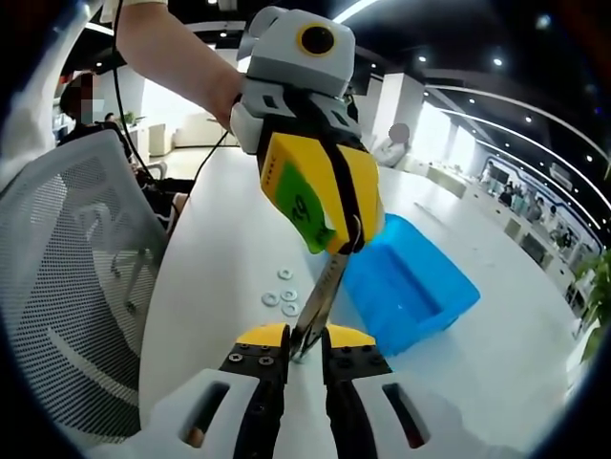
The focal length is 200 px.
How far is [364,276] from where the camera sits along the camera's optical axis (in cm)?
16.7

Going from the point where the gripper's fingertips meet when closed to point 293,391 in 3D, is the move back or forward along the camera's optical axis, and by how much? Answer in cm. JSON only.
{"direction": "back", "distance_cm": 2.1}

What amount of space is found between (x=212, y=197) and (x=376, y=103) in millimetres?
4683

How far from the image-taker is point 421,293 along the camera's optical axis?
0.664ft

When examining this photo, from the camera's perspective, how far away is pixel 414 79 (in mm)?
2841

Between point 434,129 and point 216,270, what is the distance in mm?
5496

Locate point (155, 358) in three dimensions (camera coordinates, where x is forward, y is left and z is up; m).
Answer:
(0.094, 0.109, -0.089)

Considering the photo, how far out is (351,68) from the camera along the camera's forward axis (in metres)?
0.110

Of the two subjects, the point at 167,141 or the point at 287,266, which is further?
the point at 167,141

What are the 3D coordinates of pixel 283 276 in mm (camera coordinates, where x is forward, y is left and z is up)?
(198, 24, -42)

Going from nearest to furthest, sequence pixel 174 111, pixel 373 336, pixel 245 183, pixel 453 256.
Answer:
pixel 373 336
pixel 453 256
pixel 245 183
pixel 174 111

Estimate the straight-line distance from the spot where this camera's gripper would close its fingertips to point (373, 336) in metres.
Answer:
0.061

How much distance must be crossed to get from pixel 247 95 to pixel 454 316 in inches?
8.07

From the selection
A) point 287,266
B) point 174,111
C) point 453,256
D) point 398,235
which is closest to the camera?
point 287,266

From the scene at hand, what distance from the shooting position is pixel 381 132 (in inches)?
146.38

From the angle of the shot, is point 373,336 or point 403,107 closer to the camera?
point 373,336

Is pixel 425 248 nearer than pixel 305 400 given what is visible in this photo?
No

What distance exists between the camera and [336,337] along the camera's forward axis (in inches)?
3.59

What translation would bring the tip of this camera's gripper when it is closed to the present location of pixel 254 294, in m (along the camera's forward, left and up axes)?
(0.047, 0.051, 0.009)

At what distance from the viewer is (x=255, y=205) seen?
1.053 feet

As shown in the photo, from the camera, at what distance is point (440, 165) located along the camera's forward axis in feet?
8.440

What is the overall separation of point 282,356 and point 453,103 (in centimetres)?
578.4

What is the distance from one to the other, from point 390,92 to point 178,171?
4262mm

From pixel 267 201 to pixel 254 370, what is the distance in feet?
0.986

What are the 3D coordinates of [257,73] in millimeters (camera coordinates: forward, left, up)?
(101, 33, 109)

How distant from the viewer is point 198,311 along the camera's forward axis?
5.61 inches

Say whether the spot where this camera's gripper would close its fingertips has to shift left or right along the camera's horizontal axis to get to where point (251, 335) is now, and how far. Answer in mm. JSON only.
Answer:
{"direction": "left", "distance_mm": 32}
